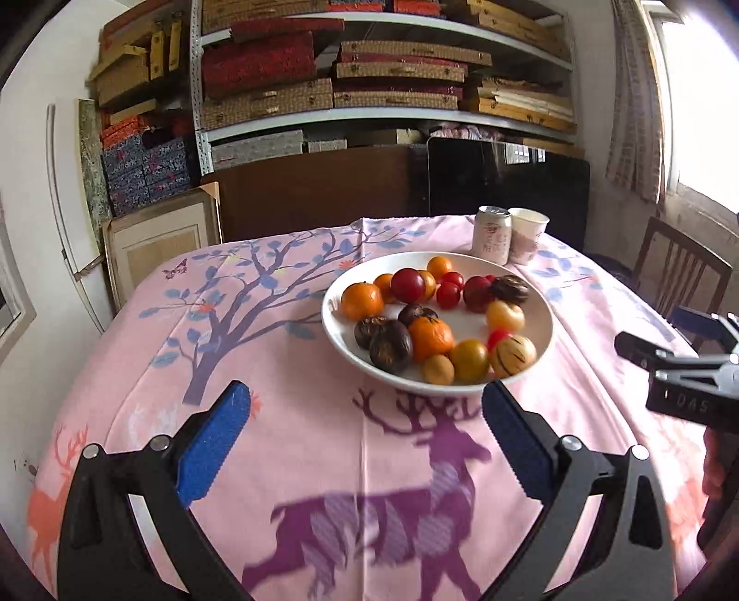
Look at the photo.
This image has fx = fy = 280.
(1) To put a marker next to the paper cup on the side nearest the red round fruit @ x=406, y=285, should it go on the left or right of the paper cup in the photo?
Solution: left
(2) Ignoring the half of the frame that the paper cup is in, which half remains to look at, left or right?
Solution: left
